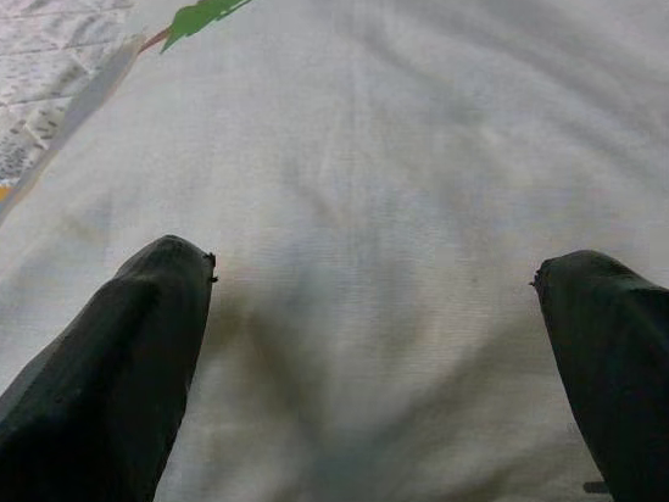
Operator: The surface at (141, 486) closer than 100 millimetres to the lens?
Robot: Yes
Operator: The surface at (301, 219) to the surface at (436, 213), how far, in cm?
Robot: Somewhere around 3.3 centimetres.
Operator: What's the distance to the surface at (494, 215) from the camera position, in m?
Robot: Roughly 0.120 metres.
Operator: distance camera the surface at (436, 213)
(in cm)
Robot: Depth: 12.0 centimetres.
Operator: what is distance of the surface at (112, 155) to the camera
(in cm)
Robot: 15.4 centimetres, roughly.
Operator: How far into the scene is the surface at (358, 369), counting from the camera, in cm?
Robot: The depth is 10.8 centimetres.
